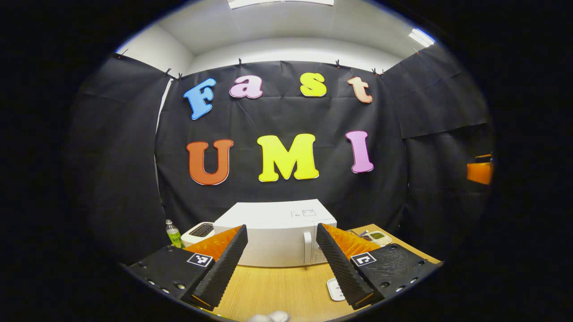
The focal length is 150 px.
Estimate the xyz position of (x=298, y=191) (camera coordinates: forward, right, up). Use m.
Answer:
(0.769, 0.072, -0.175)

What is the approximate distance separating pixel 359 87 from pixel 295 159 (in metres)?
0.811

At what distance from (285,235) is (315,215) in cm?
12.4

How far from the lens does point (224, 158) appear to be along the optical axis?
2.423 feet

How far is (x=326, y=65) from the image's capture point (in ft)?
2.758

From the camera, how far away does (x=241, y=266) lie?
391 millimetres

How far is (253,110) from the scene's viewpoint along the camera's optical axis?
779 mm

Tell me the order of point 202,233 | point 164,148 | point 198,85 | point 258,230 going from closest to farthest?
point 258,230, point 202,233, point 164,148, point 198,85

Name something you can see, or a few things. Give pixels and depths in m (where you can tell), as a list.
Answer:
- white microwave (275,237): 0.368 m
- wooden table (278,285)

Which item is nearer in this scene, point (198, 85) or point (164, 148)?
point (164, 148)

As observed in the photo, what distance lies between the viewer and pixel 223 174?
2.398 ft

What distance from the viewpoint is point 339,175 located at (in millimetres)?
776

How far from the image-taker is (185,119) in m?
0.710

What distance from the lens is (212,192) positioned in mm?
710

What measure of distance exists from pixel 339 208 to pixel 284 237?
1.638 ft

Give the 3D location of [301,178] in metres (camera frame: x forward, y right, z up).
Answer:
(0.774, 0.089, -0.097)

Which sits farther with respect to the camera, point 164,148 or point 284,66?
point 284,66

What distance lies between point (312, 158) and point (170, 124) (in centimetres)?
93.7
